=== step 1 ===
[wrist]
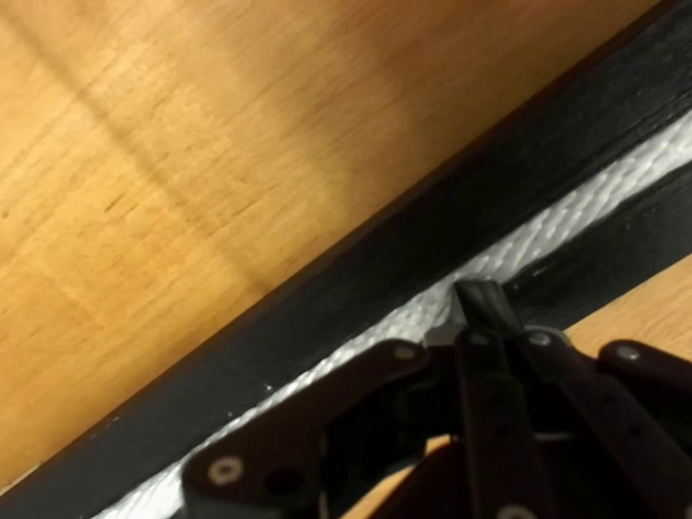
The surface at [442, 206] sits 0.158m from the camera.
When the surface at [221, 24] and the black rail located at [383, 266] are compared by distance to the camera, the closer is the black rail located at [383, 266].
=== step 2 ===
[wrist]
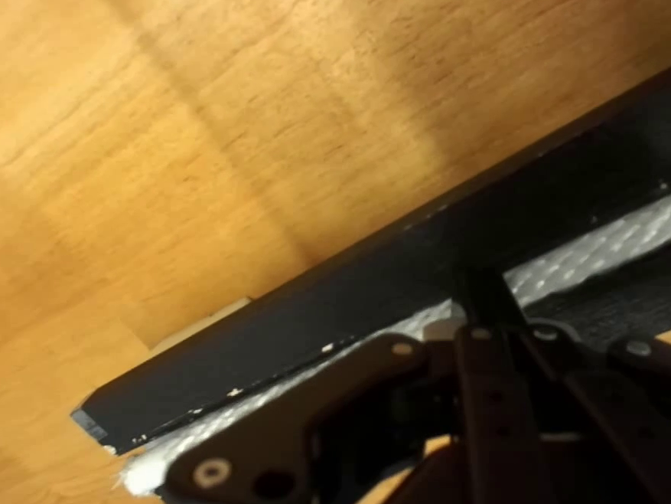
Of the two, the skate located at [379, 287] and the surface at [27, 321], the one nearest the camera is the skate located at [379, 287].
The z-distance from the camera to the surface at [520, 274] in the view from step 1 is 0.164m.
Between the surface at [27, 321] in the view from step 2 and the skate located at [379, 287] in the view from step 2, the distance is 0.210m.
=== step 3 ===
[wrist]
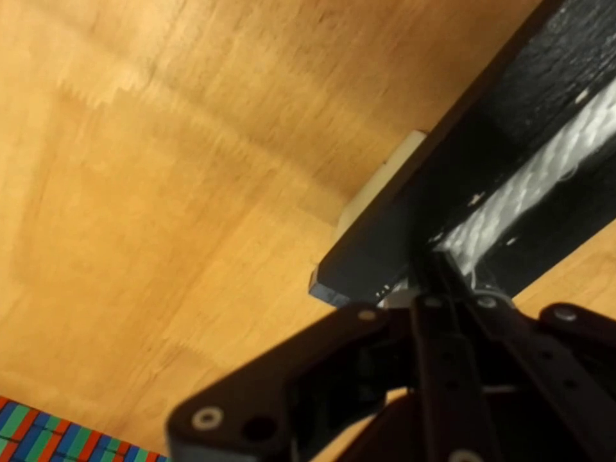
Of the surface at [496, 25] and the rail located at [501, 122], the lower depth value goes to the rail located at [501, 122].
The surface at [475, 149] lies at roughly 0.144m from the camera.
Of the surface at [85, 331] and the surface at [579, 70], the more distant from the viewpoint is the surface at [85, 331].
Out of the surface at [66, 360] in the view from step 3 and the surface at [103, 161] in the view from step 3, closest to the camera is the surface at [103, 161] in the view from step 3.
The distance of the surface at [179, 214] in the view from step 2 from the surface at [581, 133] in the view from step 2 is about 0.169m.
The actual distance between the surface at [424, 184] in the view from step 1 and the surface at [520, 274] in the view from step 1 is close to 0.042m.
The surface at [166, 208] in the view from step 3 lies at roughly 0.248m from the camera.
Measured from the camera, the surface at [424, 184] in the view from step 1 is 0.161m away.
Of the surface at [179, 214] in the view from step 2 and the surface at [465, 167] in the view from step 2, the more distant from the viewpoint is the surface at [179, 214] in the view from step 2.
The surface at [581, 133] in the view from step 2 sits 0.140m from the camera.
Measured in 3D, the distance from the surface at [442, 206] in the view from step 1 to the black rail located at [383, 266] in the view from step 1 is 0.027m.
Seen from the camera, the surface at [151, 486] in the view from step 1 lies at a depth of 0.211m.
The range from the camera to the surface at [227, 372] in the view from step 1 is 0.188m.
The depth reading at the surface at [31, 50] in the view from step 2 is 0.227m.
